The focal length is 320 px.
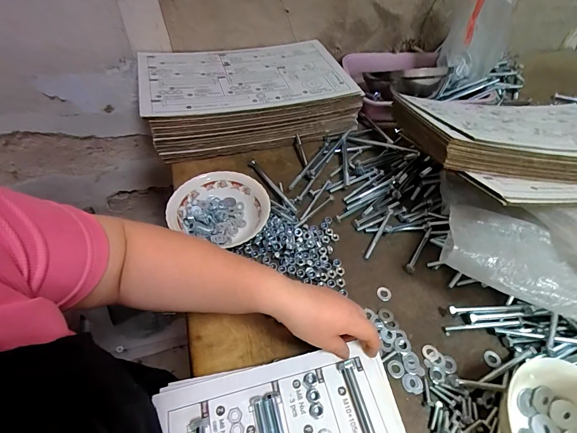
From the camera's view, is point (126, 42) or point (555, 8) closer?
point (126, 42)

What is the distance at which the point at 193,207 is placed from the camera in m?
0.495

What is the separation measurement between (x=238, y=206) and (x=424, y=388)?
1.167 ft

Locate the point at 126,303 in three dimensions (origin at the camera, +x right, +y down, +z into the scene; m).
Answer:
(-0.163, 0.088, 0.320)

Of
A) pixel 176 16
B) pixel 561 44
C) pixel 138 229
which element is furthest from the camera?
pixel 561 44

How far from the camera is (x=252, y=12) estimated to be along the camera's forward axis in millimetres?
644

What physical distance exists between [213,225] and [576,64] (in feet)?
3.915

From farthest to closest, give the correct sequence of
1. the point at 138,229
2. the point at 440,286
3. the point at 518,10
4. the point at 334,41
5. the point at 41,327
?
the point at 518,10, the point at 334,41, the point at 440,286, the point at 138,229, the point at 41,327

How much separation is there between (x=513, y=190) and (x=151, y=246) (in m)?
0.441

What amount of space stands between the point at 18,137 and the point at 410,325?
2.914 ft

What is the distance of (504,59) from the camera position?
87.2cm

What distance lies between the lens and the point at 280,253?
1.547 ft

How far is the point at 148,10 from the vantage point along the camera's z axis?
612mm

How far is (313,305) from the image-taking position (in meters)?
0.319

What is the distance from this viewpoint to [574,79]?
0.885 m

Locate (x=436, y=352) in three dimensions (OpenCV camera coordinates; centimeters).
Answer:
(18.3, 16.8, 39.2)

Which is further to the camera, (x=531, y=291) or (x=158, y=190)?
(x=158, y=190)

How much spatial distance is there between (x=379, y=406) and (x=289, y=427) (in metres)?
0.099

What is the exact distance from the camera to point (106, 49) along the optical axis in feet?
2.119

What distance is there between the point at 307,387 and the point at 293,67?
0.595 meters

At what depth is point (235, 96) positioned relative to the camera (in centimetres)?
58.3

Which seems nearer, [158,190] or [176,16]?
[176,16]

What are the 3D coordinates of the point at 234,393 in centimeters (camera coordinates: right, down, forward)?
(-5.7, 18.8, 33.6)
